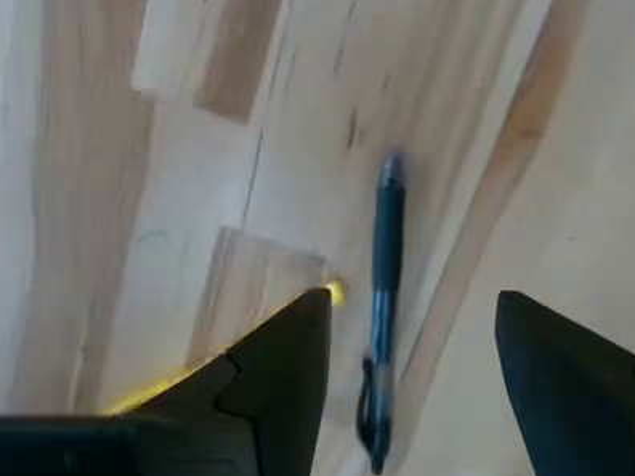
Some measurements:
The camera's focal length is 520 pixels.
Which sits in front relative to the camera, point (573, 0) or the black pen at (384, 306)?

point (573, 0)

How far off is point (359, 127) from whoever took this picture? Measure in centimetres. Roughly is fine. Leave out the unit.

19

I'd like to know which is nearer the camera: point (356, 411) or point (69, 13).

point (69, 13)

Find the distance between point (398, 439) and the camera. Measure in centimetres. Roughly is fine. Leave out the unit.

22

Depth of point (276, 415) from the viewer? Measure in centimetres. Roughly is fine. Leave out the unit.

7

